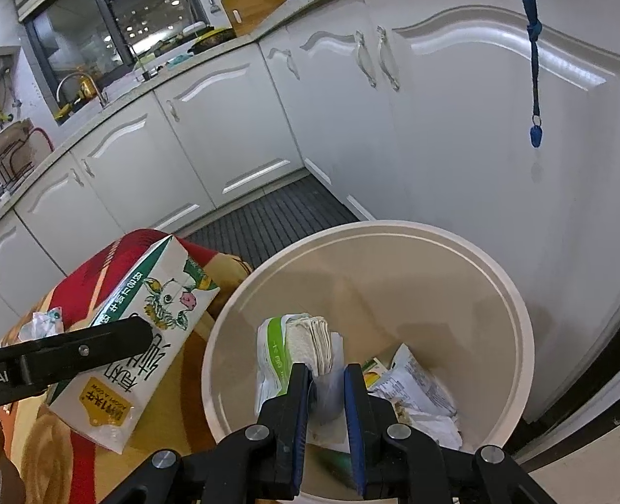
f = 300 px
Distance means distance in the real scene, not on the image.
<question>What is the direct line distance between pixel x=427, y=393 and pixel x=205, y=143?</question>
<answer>Best guess: 125.8 cm.</answer>
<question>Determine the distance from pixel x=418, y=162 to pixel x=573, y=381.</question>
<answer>approx 41.1 cm</answer>
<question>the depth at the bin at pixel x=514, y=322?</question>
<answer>I'd say 18.2 cm.</answer>
